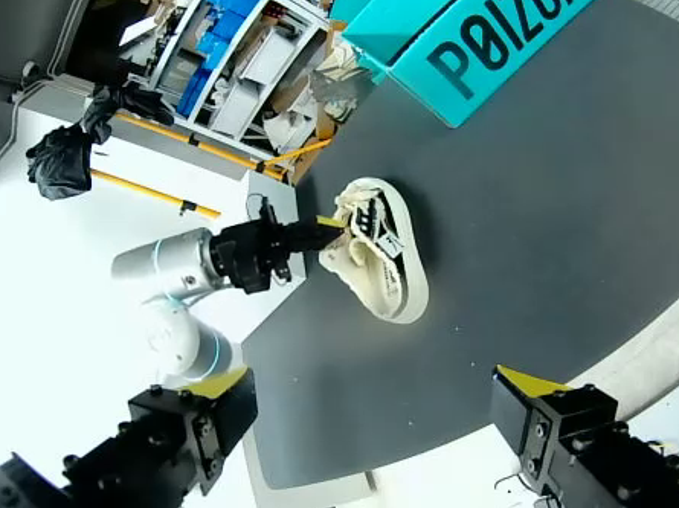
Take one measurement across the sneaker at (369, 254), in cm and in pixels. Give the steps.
Real size ≈ 12.8 cm
Edge pixels: (325, 266), (414, 243)
Apparent size = √((414 - 325)² + (266 - 243)²) = 92 px
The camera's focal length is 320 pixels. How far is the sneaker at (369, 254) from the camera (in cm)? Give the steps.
Distance = focal length × real size / apparent size = 320 × 12.8 / 92 = 44.5 cm
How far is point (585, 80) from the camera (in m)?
0.313
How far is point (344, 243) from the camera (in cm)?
47.8
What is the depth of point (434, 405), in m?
0.378
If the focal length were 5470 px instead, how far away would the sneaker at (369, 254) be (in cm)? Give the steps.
Distance = focal length × real size / apparent size = 5470 × 12.8 / 92 = 761.0 cm
